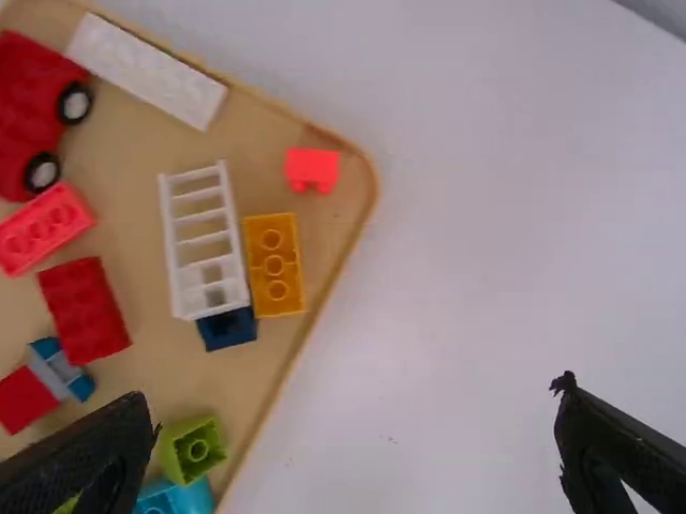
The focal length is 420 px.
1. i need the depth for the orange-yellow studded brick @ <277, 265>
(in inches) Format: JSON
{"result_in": 10.5}
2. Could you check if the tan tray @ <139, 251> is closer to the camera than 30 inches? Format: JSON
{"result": true}
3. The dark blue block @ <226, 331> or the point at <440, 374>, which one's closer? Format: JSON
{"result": "dark blue block @ <226, 331>"}
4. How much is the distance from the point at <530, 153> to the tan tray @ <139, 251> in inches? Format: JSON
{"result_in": 11.0}
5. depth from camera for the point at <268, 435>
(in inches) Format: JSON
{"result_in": 11.6}
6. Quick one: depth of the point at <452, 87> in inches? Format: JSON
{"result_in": 11.5}
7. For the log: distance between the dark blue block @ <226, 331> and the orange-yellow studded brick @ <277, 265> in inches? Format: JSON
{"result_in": 2.0}
